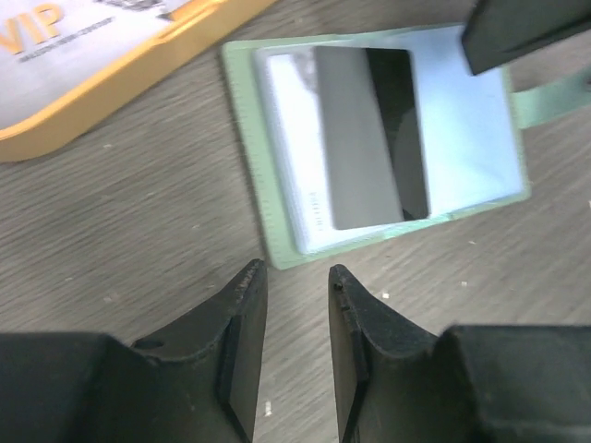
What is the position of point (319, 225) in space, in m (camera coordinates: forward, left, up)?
(0.181, -0.011, -0.002)

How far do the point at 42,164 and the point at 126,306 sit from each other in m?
0.066

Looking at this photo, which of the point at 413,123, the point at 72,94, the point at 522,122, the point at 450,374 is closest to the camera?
the point at 450,374

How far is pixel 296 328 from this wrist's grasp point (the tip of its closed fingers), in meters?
0.050

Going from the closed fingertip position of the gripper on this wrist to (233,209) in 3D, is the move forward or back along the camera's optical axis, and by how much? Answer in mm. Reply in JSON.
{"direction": "forward", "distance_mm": 31}

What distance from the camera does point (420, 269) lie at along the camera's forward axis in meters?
0.209

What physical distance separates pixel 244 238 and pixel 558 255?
0.193 meters

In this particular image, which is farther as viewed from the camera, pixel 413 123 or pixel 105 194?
pixel 413 123

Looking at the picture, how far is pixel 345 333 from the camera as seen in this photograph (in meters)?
0.083

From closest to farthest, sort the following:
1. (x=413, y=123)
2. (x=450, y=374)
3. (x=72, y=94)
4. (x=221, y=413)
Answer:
(x=450, y=374) < (x=221, y=413) < (x=72, y=94) < (x=413, y=123)

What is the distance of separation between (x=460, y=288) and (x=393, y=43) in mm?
133

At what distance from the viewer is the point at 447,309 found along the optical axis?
0.700ft

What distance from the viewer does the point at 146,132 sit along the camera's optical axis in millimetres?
171

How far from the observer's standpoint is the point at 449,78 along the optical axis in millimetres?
206

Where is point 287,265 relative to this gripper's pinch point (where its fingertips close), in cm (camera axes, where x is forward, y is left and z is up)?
(3.8, 0.4, -0.2)

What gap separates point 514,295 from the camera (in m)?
0.228

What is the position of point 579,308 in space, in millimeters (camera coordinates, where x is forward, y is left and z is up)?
(243, -177, -54)

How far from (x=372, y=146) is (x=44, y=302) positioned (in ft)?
0.509

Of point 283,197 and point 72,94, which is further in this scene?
point 283,197

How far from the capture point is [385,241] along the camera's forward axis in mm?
204

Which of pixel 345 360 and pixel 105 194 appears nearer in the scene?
pixel 345 360

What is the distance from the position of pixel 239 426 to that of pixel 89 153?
0.424 feet

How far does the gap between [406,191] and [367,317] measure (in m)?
0.118

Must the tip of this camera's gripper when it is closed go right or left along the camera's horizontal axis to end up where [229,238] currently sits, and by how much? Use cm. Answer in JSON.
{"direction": "left", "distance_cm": 3.0}

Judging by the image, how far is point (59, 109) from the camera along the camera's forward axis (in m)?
0.122

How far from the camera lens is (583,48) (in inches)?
9.86

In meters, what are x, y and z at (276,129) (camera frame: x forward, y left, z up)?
(0.177, 0.008, 0.041)
